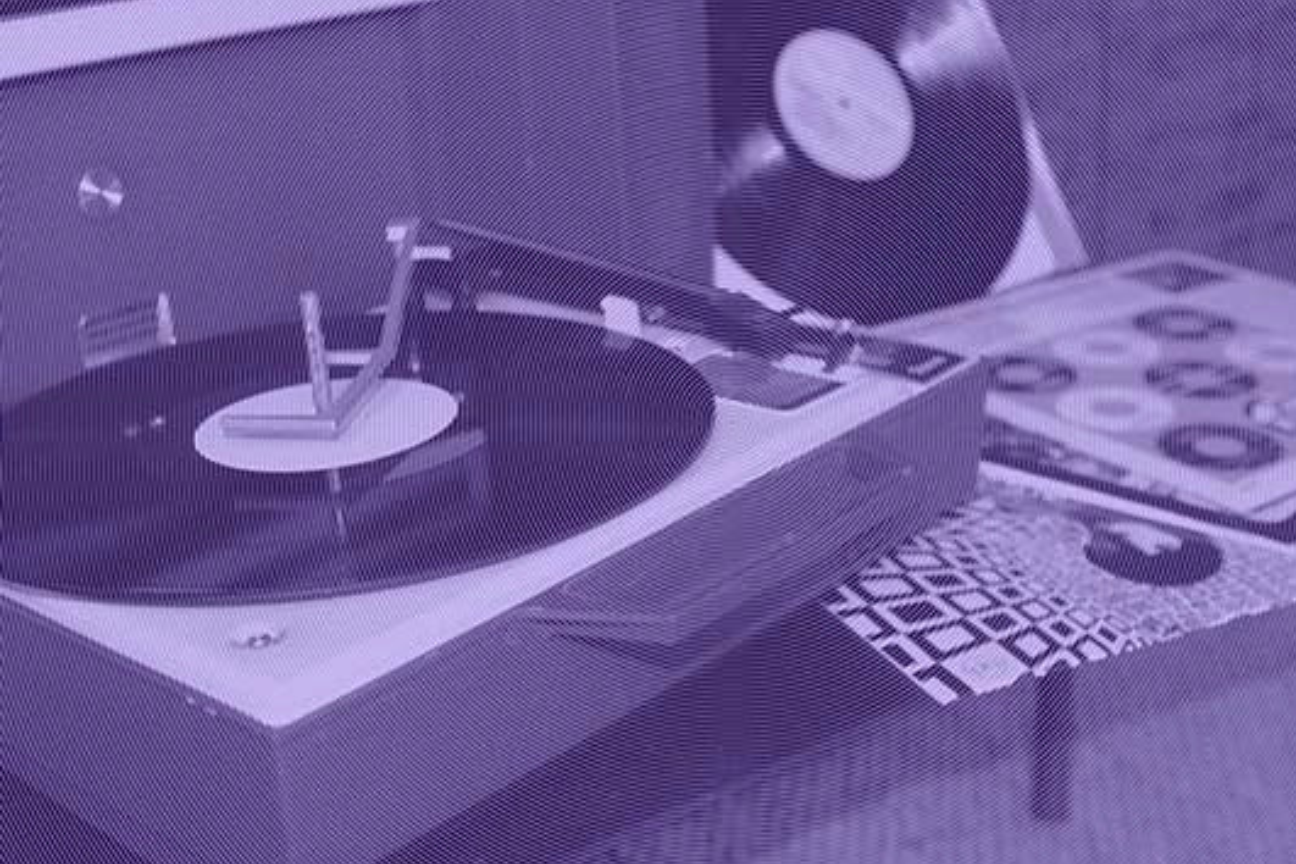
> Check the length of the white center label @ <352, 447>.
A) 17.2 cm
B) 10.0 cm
B
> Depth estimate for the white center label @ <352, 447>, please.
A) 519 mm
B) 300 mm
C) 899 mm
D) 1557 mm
C
